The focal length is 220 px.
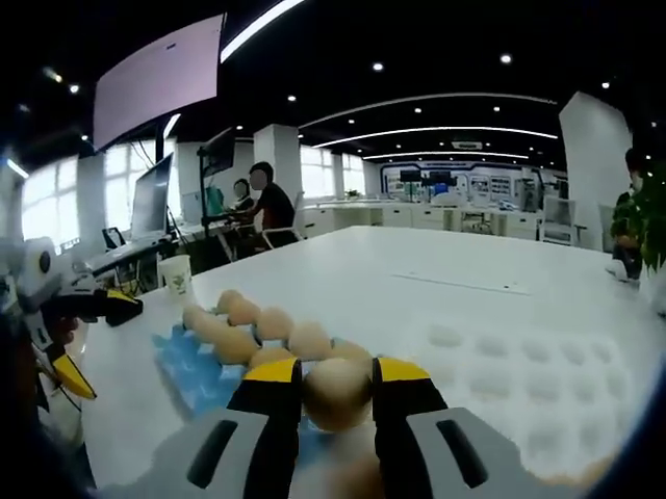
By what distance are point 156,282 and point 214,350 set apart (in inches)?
83.94

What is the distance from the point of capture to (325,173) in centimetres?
569.9

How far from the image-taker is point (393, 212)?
2684mm

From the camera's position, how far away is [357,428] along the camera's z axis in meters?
0.107

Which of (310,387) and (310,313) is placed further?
(310,313)

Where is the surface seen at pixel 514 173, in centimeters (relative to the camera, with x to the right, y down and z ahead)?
(479.5, -229.1, 413.9)

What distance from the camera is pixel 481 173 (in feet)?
15.480

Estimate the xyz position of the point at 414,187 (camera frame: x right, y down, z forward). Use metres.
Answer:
(2.036, -1.836, 5.282)

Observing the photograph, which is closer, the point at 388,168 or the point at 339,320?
the point at 339,320

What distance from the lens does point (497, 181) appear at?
14.585 feet

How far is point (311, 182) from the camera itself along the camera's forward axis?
18.095 feet

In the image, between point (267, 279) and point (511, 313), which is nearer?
point (511, 313)

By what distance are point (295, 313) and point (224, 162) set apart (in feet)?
5.335

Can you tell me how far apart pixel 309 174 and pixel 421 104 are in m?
3.314

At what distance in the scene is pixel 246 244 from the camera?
2011mm

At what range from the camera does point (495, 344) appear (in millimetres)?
162

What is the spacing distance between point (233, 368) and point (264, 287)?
28.3cm

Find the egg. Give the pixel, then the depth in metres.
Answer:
(335, 393), 0.086 metres
